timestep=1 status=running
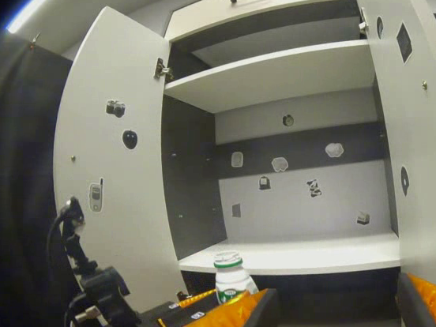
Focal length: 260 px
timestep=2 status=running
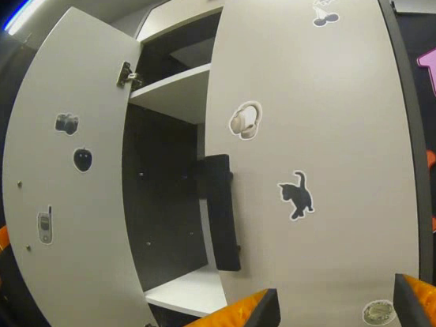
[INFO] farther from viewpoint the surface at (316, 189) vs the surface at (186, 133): The surface at (186, 133)
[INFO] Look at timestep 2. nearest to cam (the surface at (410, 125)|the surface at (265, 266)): The surface at (410, 125)
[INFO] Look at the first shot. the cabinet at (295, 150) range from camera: 634 mm
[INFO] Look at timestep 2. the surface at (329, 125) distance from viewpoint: 263 mm
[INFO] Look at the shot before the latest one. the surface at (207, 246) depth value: 634 mm
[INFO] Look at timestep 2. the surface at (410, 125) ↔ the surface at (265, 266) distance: 262 mm
